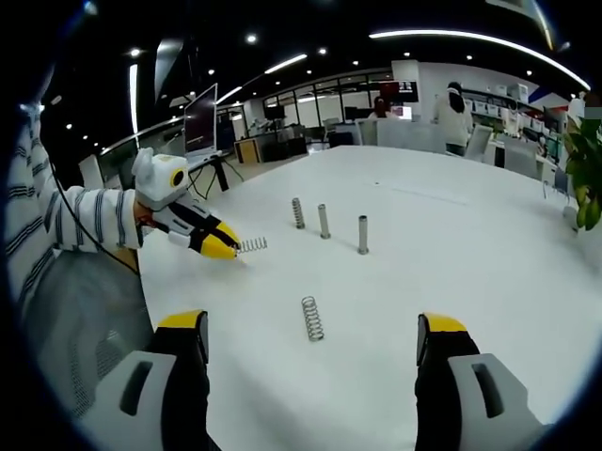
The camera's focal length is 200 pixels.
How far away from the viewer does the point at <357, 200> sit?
44.4 cm

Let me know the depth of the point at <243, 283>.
26.7 cm

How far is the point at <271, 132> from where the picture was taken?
464.3 cm

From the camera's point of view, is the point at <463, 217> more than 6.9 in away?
yes

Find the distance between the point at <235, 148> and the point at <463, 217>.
563.9 cm

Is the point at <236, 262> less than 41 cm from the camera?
yes

